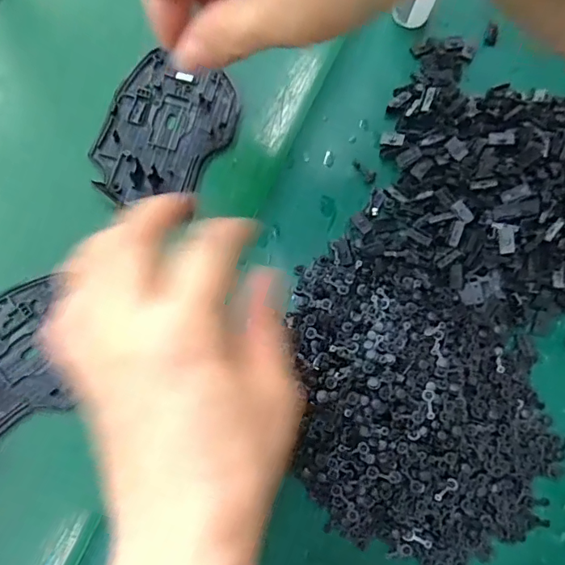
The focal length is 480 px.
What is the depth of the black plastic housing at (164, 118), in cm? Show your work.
Edges: (167, 53), (106, 196)
True size ≈ 9.5 cm
Size in the image = √((167 - 106)² + (196 - 53)²) = 155 px
Distance from the camera = focal length · true size / size in the image = 480 · 9.5 / 155 = 29.4 cm
